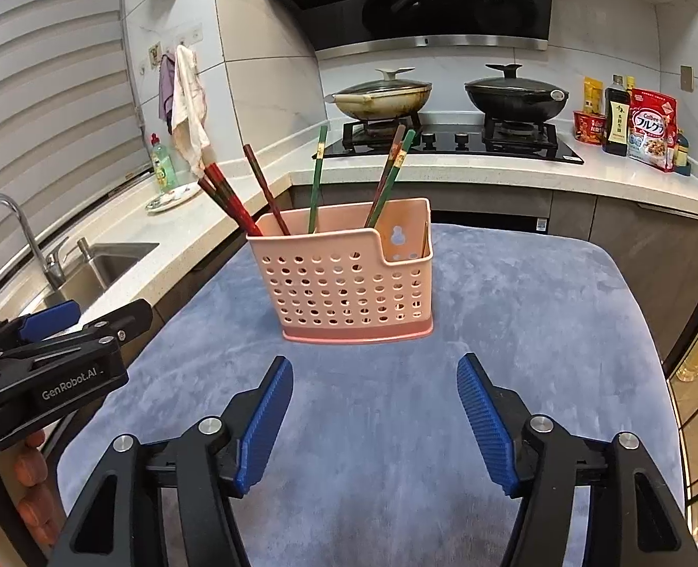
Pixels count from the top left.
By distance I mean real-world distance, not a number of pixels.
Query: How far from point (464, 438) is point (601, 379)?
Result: 17.3 cm
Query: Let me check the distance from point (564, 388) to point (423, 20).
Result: 116.1 cm
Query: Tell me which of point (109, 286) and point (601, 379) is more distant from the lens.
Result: point (109, 286)
